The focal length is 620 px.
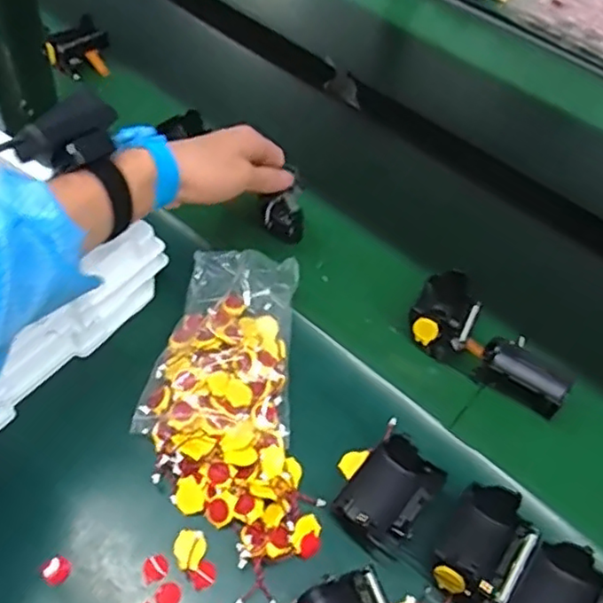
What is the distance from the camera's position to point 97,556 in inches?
15.82

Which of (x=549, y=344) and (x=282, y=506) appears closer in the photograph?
(x=282, y=506)

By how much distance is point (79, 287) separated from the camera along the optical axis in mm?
398

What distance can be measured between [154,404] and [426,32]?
0.851m

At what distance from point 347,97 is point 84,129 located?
42.4 cm

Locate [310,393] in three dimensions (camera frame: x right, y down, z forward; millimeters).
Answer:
(7, 71, 479)

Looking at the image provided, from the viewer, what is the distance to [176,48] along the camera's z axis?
97.3 cm

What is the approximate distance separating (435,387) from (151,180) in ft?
0.943

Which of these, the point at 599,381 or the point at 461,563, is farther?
the point at 599,381

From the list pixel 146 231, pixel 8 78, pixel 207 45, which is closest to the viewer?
pixel 146 231

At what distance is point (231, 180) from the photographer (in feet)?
1.578

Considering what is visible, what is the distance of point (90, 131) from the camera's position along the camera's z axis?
415 mm

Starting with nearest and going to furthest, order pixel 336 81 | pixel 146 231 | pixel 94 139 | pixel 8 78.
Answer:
pixel 94 139, pixel 146 231, pixel 8 78, pixel 336 81

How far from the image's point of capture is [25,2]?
51.6 centimetres

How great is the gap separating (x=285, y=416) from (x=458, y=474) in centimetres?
13.1

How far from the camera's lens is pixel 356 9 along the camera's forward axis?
105.2 cm

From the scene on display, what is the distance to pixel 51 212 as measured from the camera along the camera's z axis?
0.373m

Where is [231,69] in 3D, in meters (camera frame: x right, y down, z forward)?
(-0.115, -0.382, 1.017)

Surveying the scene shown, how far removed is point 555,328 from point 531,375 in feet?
1.315

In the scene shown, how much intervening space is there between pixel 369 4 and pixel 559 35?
1.071 ft

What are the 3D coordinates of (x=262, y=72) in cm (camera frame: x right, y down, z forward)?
(-6.4, -38.0, 102.3)

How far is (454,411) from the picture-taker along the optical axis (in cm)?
51.8

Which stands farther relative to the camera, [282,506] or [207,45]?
[207,45]
